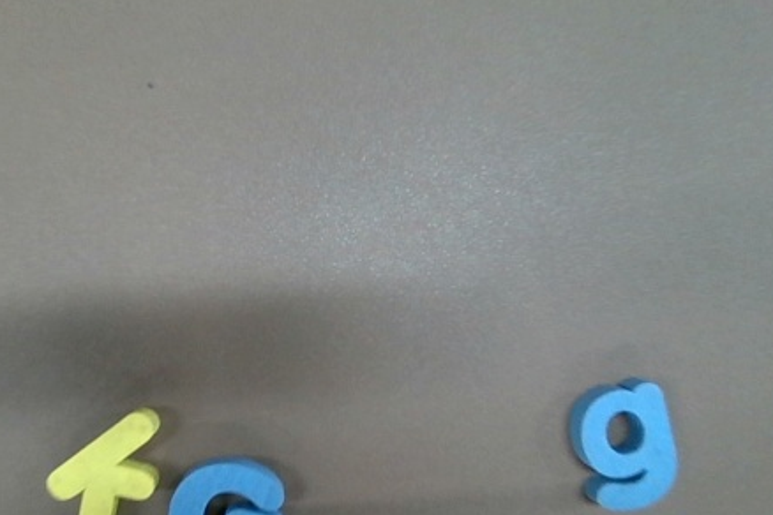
### What is the depth value of the small blue foam letter at 637,468? Tell me briefly.
Maybe 17.8 cm.

### will need to grip the small blue foam letter at 637,468, how wide is it
Tell me briefly.
I'd put it at 2.5 cm.

